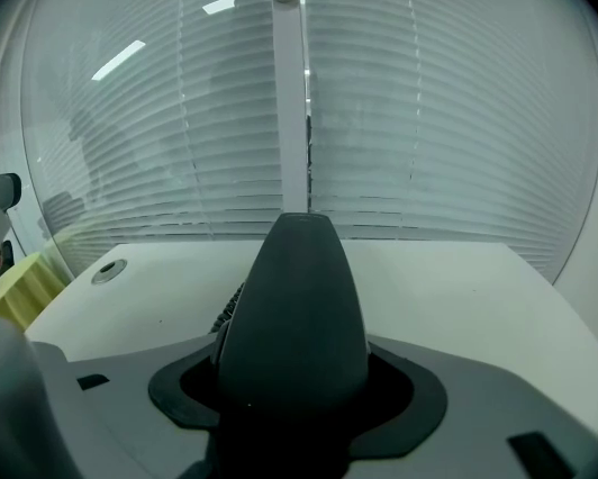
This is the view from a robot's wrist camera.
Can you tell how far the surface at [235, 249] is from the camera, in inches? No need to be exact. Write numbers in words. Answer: Nine inches
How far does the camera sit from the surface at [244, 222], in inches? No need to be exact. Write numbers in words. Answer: Eleven inches
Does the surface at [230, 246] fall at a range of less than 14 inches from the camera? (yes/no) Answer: Yes
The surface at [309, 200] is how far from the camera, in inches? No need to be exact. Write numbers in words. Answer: Ten inches
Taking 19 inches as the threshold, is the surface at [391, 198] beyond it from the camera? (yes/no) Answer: No
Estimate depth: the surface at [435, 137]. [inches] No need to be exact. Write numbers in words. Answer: Seven inches
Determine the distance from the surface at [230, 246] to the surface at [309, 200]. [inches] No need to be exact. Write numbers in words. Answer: Five inches
